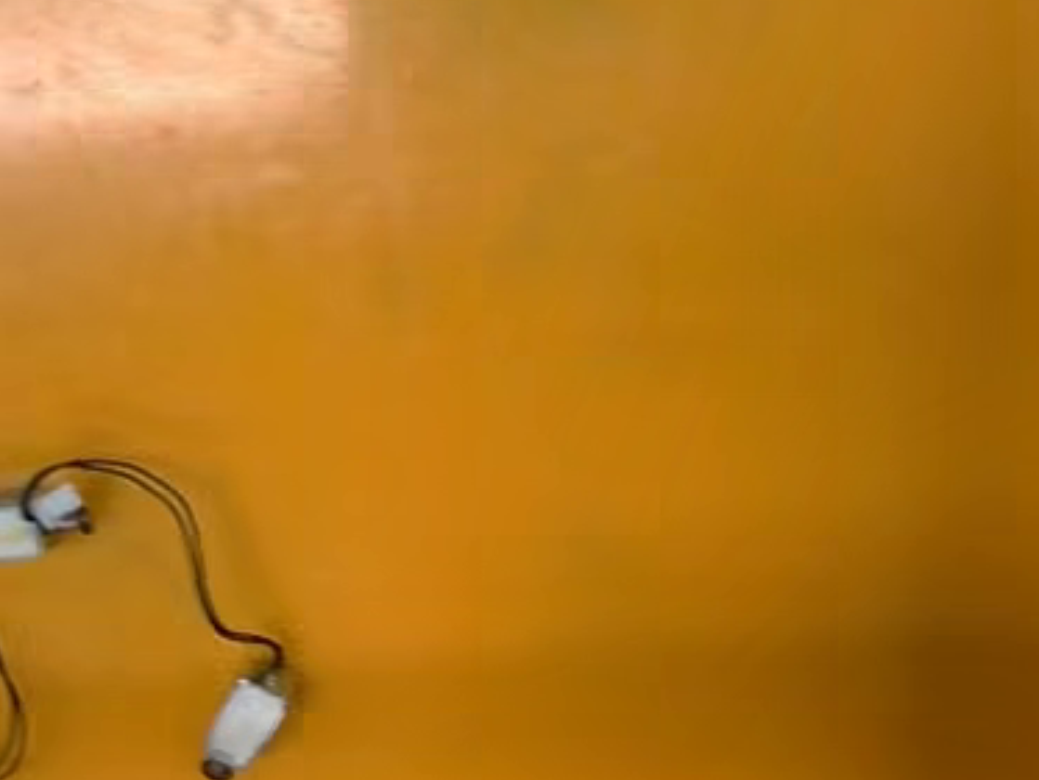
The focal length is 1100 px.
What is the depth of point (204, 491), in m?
0.22
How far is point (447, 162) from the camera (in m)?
0.20
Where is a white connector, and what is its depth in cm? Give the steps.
Position in the image: (252, 717)
Edges: (220, 710), (271, 739)
Apparent size = √((271 - 220)² + (739 - 710)²) = 59 px
Real size ≈ 1.2 cm
Distance from the camera = focal length × real size / apparent size = 1100 × 1.2 / 59 = 22.4 cm
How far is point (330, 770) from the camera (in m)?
0.24
